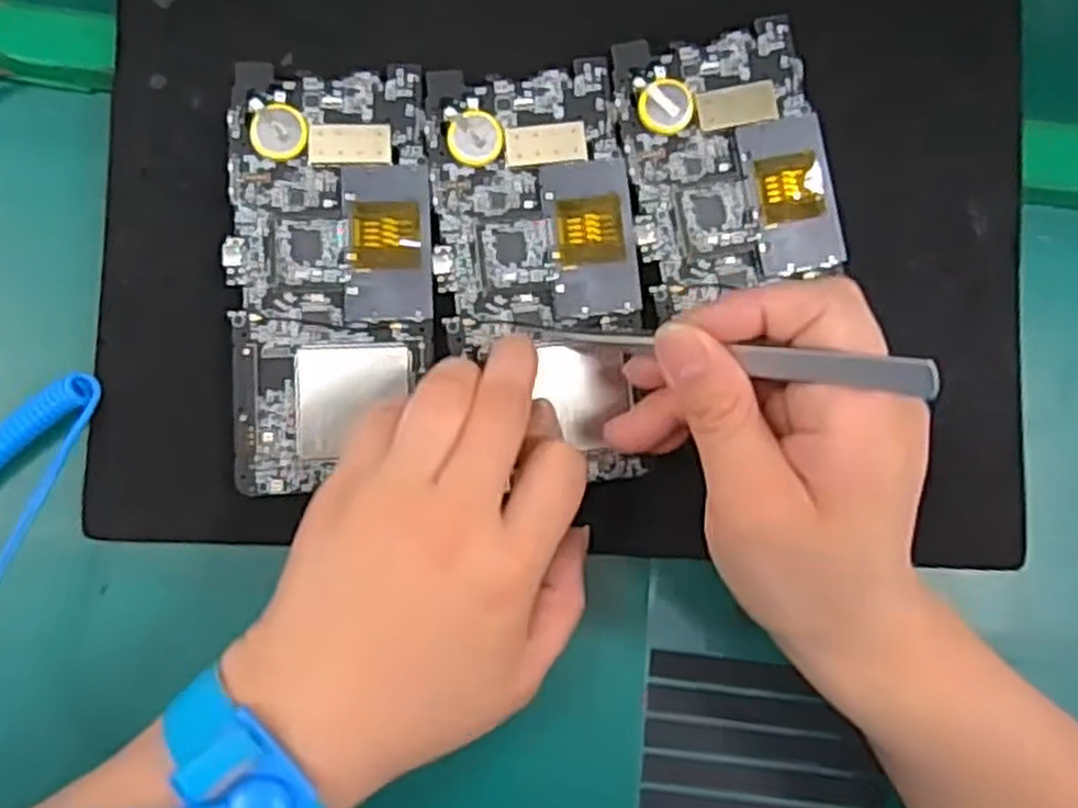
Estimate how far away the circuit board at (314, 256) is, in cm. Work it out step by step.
Endpoints: (309, 74), (309, 495)
Physical size ≈ 15.4 cm
Size in the image = 495 − 74 = 421 px
Focal length ≈ 850 px
Distance = focal length × physical size / size in the image = 850 × 15.4 / 421 = 31.1 cm
